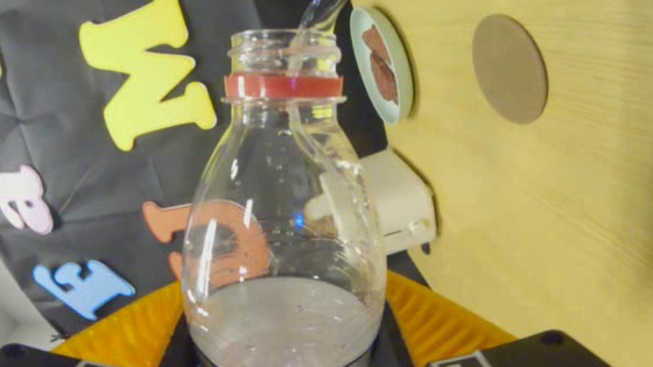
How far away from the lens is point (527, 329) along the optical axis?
364 millimetres

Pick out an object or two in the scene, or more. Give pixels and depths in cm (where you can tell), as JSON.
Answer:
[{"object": "clear plastic bottle", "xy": [281, 238]}, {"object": "round brown coaster", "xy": [510, 69], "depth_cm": 26.5}, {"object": "small round dish", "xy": [384, 65], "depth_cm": 51.0}, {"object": "white box", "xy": [401, 203], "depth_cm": 56.4}]

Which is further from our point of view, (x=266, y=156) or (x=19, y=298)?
(x=19, y=298)

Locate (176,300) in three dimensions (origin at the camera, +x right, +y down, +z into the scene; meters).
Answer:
(-0.048, 0.047, 0.117)

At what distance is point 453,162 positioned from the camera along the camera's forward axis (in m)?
0.500

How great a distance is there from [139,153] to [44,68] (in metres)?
0.374

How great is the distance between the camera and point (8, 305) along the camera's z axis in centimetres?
129.5

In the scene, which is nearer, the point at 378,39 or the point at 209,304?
the point at 209,304

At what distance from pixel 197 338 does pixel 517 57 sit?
0.282m

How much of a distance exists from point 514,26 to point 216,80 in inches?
25.96

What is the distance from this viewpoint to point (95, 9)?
0.678 metres

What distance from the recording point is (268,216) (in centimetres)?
9.1

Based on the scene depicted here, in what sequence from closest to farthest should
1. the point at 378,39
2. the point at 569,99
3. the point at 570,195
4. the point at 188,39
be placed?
the point at 569,99
the point at 570,195
the point at 378,39
the point at 188,39

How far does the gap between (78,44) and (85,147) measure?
0.302m

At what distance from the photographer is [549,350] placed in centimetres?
7.5

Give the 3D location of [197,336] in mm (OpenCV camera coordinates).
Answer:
(-35, 52, 98)

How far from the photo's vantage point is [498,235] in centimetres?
40.7

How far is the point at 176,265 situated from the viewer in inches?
38.48
